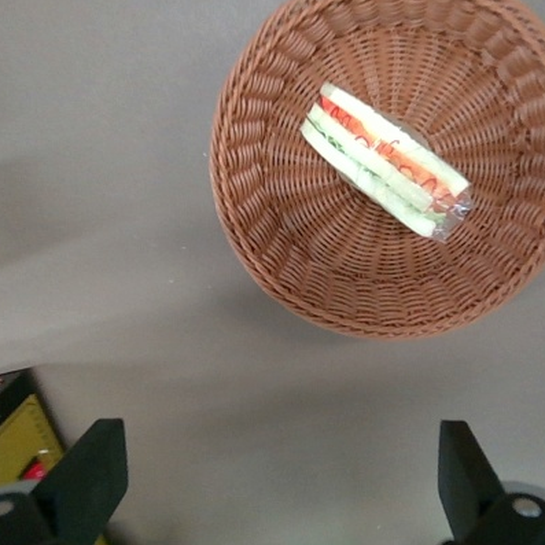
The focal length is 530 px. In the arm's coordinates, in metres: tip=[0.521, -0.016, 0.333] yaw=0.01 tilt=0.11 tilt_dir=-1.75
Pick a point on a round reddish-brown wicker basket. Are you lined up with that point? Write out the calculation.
Round reddish-brown wicker basket: at (424, 40)
Where the gripper would land: (317, 218)
Offset right in the picture ≈ 0.088 m
Offset up in the picture ≈ 0.145 m
Picture right, in the arm's axes = (cos(yaw), sin(yaw)) = (cos(0.01), sin(0.01)) = (1.000, 0.010)
Picture up, in the arm's axes = (-sin(yaw), cos(yaw)) = (-0.010, 1.000)
Move = offset right × picture right + offset up × picture up = 0.088 × (1.000, 0.010) + 0.145 × (-0.010, 1.000) = (0.087, 0.146) m
Target = tip + move = (0.521, -0.016) + (0.087, 0.146) = (0.608, 0.130) m
Distance to move = √(0.087² + 0.146²) = 0.170 m
Lined up (within 0.02 m)? 0.170 ≥ 0.02, so no
